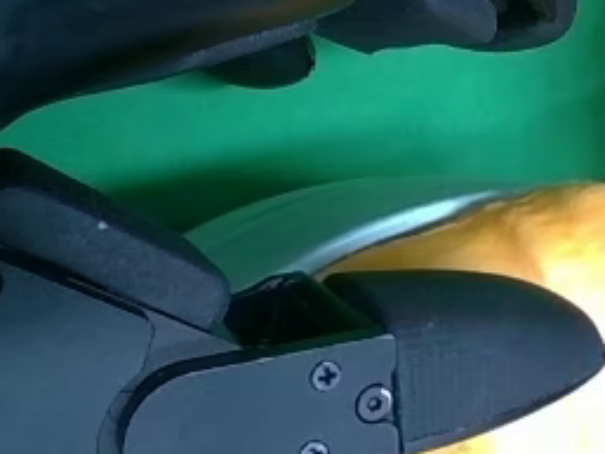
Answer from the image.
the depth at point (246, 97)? Roughly 23.0 cm
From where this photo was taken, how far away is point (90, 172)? Roughly 21.9 cm
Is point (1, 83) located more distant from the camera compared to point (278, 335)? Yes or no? No
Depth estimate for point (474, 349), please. Roughly 11.7 cm
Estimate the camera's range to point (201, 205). Roughly 23.2 cm
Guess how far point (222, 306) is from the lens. Roughly 10.6 cm
